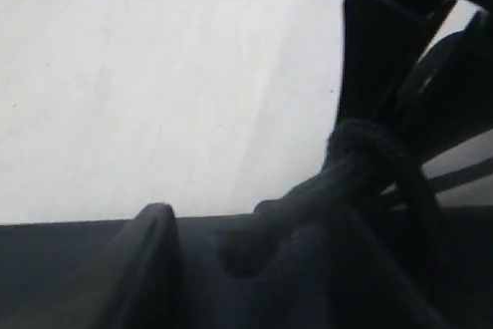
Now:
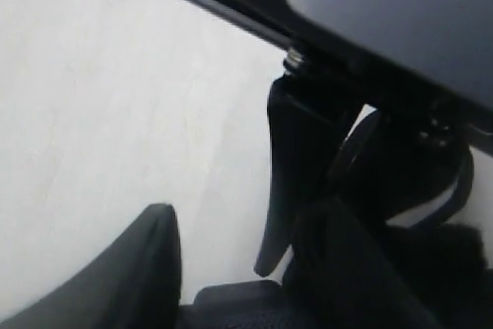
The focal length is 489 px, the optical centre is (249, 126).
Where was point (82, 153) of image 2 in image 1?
[133, 73]
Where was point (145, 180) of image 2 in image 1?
[197, 103]
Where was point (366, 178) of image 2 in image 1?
[453, 88]
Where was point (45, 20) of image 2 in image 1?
out of view
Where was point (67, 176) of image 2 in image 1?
[118, 95]
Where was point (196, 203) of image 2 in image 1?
[249, 128]
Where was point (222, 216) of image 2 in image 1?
[276, 142]
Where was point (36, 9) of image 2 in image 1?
out of view
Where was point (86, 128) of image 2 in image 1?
[137, 48]
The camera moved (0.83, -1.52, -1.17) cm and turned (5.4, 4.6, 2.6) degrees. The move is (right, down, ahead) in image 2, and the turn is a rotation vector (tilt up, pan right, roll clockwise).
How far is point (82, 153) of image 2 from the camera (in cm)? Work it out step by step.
Match in image 1: (133, 73)
Lens distortion: small
With the camera's turn undone = (133, 73) rotated by (-5.4, -4.6, -2.6) degrees = (90, 125)
Parallax in y = 125 - 153 = -28 px
Pixels from centre = 125 - 126 = -1 px
Depth = (focal length * move down - pixels from centre * move ahead) / parallax = (489 * (-1.52) - (-1) * (-1.17)) / (-28) = (-743.28 - 1.17) / (-28) = -744.45 / (-28) = 26.6 cm
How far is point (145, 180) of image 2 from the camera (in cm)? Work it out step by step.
Match in image 1: (197, 103)
Lens distortion: small
With the camera's turn undone = (197, 103) rotated by (-5.4, -4.6, -2.6) degrees = (157, 152)
Parallax in y = 152 - 180 = -28 px
Pixels from centre = 152 - 126 = 26 px
Depth = (focal length * move down - pixels from centre * move ahead) / parallax = (489 * (-1.52) - 26 * (-1.17)) / (-28) = (-743.28 - (-30.42)) / (-28) = -712.86 / (-28) = 25.5 cm
